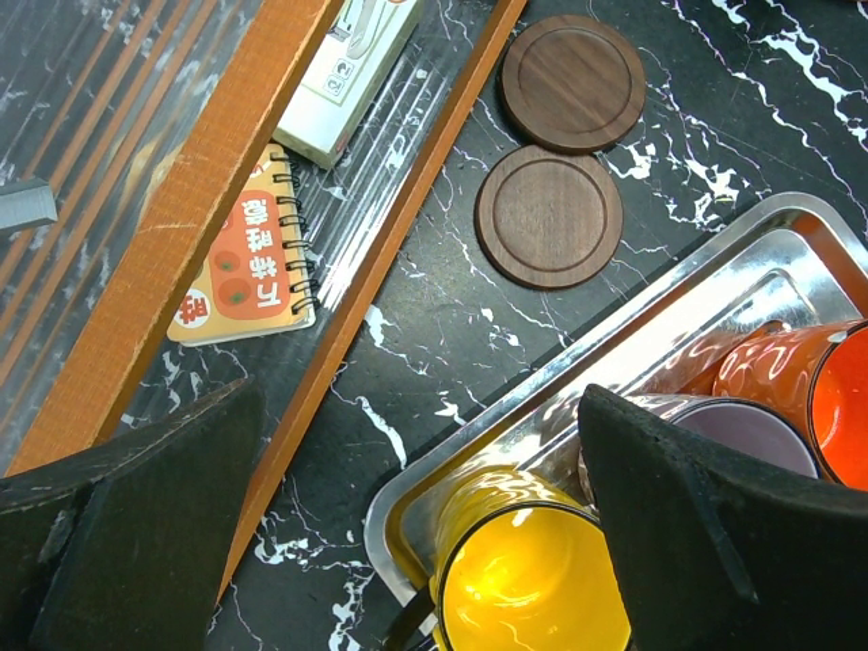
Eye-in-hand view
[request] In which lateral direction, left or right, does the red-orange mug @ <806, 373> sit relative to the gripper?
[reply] right
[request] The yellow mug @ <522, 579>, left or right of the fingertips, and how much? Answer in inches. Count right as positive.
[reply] 2.3
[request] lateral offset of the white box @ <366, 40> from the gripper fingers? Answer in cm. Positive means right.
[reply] -3.1
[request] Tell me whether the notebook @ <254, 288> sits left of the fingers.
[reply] yes
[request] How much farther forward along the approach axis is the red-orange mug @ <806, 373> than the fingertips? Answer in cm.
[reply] 5.9
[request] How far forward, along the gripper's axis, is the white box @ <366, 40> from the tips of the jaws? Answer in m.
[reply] 0.219
